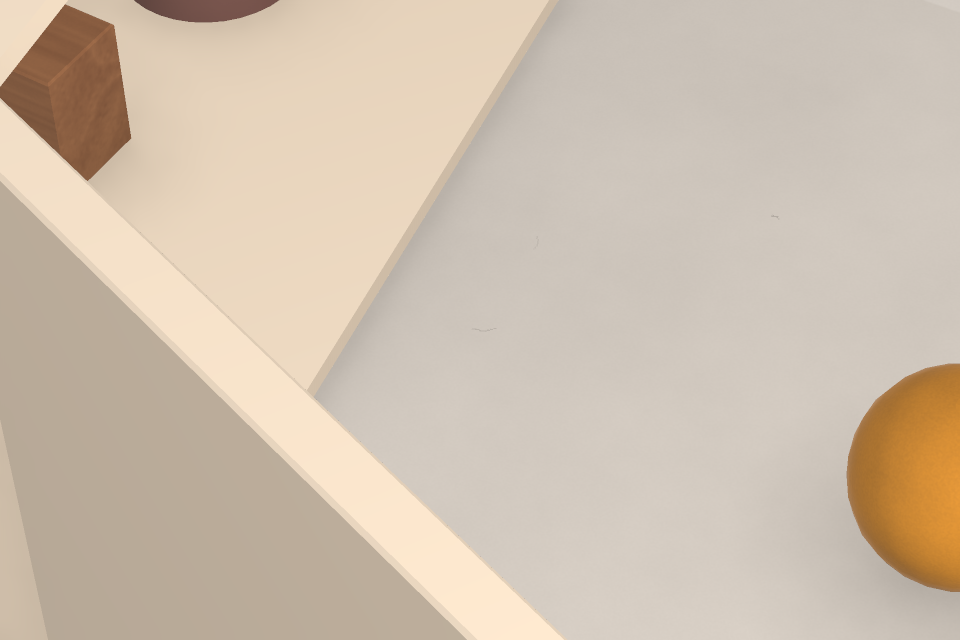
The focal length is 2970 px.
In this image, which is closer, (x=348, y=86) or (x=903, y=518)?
(x=903, y=518)

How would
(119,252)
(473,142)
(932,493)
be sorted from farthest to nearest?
(473,142)
(932,493)
(119,252)

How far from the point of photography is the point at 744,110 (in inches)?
38.75

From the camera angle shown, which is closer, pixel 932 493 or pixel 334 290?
pixel 932 493

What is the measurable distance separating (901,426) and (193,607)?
0.240 m

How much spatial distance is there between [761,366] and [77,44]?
23.6 cm

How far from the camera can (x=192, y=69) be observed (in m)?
0.995

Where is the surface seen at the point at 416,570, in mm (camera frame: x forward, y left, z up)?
(550, 12, -46)

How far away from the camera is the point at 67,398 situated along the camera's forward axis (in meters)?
0.661

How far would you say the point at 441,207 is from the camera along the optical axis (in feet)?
3.139

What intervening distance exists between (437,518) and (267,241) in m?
0.390

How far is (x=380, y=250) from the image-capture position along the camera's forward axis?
3.066 ft

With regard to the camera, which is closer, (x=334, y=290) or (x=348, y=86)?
(x=334, y=290)

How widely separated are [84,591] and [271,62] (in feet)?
1.023

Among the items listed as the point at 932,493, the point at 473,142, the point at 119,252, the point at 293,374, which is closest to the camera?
the point at 119,252

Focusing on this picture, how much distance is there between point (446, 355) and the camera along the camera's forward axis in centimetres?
91.3

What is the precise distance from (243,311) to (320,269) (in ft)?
0.095

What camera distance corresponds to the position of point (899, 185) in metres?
0.958

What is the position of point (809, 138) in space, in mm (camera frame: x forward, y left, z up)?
(974, -108, 60)

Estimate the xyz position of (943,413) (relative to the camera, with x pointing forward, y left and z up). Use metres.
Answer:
(0.813, -0.127, -0.026)

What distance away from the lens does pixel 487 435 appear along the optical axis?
0.890 meters

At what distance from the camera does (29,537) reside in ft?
2.433

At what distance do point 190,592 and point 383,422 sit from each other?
0.241 m
